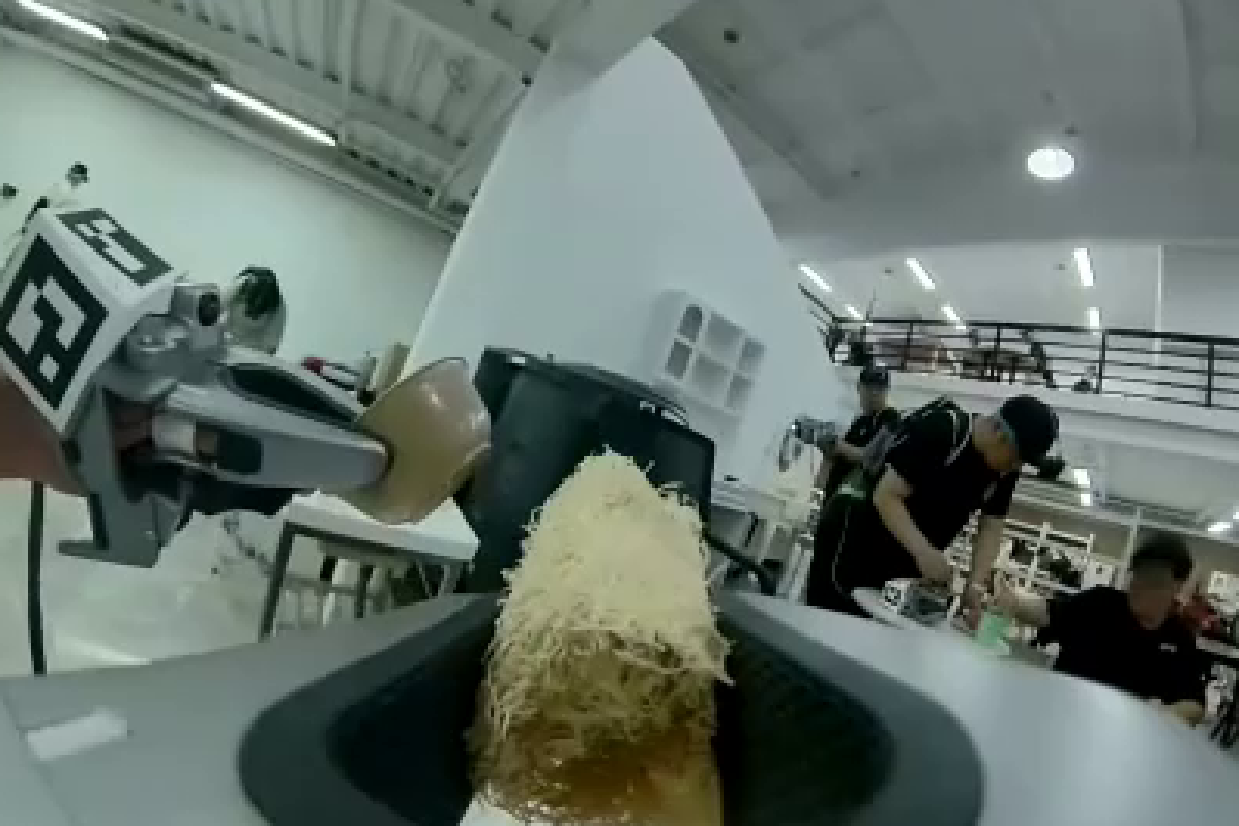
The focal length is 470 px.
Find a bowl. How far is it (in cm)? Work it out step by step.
Position in the image: (423, 433)
Endpoints: (350, 502), (476, 391)
Size in pixels = √((476 - 350)² + (502 - 391)²) = 168 px
Actual size ≈ 9.0 cm
Depth = focal length · actual size / size in pixels = 470 · 9.0 / 168 = 25.2 cm
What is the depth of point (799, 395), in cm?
428.2
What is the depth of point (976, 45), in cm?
366.8
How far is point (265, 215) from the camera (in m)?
4.018
